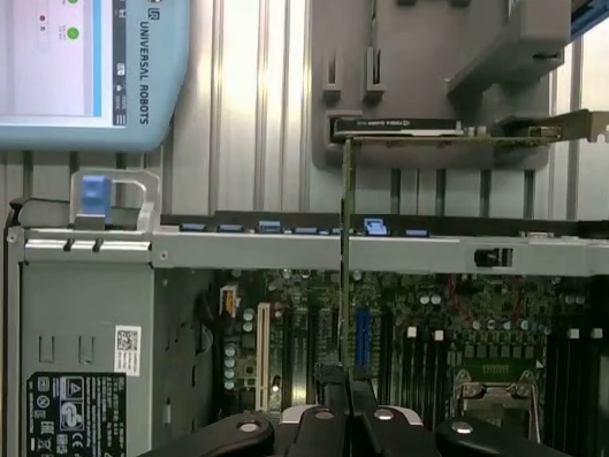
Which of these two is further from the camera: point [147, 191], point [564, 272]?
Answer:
point [147, 191]
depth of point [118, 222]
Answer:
~28.3cm
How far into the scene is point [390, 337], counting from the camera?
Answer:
~37.5cm
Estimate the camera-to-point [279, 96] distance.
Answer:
~39.7cm
